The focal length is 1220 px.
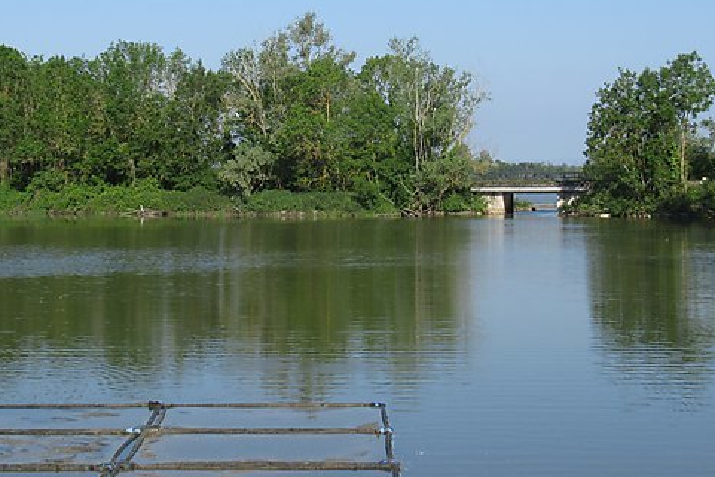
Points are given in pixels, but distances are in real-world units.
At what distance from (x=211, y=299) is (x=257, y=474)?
61.4ft

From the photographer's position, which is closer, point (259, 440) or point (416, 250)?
point (259, 440)

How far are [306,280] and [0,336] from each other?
45.4 ft

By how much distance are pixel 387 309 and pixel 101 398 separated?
488 inches

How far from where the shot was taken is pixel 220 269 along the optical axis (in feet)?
136

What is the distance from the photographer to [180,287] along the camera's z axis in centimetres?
3524

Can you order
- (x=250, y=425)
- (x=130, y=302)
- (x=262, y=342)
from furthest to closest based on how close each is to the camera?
(x=130, y=302), (x=262, y=342), (x=250, y=425)

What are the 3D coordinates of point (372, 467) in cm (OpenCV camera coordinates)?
(16, 249, 1341)

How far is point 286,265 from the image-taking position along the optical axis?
43527mm

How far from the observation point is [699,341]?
24950 millimetres

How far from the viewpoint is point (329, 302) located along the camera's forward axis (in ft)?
103

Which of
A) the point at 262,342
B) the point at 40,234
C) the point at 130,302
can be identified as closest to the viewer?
the point at 262,342

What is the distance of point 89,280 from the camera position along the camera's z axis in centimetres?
3714

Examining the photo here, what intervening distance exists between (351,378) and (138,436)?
19.4 ft

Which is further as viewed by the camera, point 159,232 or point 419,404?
point 159,232

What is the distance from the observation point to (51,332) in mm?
25801

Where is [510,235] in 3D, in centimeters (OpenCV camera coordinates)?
(808, -17, 6450)

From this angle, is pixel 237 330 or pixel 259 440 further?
pixel 237 330

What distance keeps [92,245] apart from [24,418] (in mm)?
37115

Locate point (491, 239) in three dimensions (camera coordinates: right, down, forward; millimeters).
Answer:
(6635, 65, 60630)

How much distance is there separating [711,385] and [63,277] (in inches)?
919

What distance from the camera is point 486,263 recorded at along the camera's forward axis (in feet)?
149

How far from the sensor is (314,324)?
2700 cm
